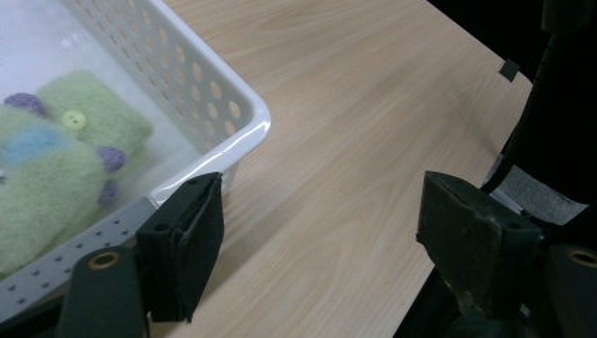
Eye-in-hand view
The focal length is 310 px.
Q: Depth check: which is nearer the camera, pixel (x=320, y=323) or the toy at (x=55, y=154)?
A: toy at (x=55, y=154)
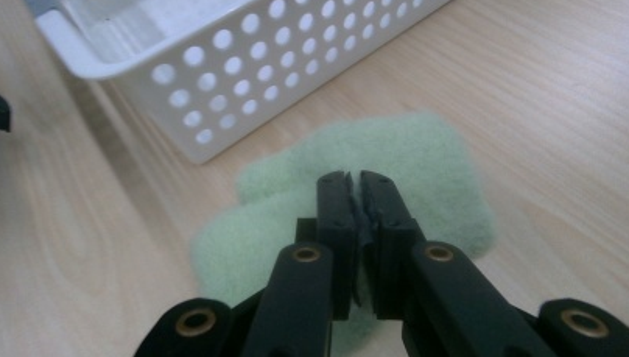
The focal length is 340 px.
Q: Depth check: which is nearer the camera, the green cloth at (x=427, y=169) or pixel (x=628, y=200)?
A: green cloth at (x=427, y=169)
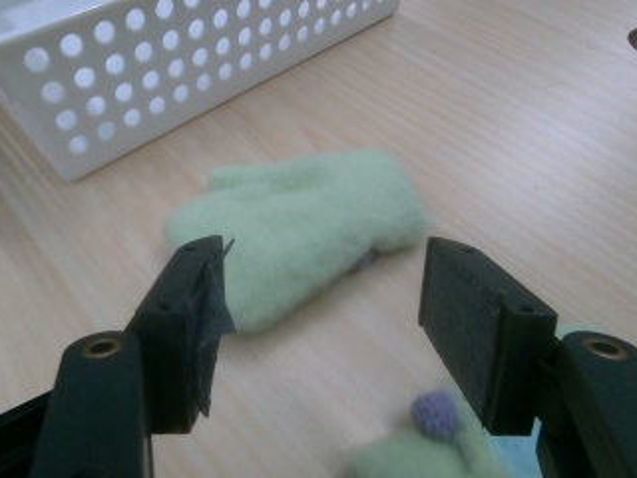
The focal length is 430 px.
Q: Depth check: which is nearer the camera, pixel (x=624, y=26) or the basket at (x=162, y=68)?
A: basket at (x=162, y=68)
